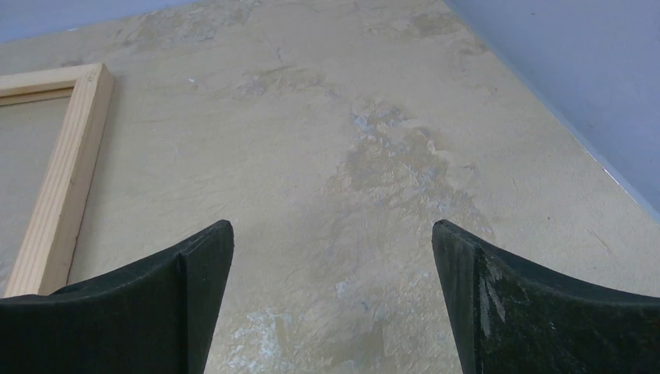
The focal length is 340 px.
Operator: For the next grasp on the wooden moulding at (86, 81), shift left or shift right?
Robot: Left.
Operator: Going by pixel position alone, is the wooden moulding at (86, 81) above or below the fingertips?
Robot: Above.
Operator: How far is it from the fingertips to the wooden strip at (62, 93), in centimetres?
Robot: 32 cm.
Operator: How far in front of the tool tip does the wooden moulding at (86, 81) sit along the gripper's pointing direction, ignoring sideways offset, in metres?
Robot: 0.18 m.
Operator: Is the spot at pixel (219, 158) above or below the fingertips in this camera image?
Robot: Above.
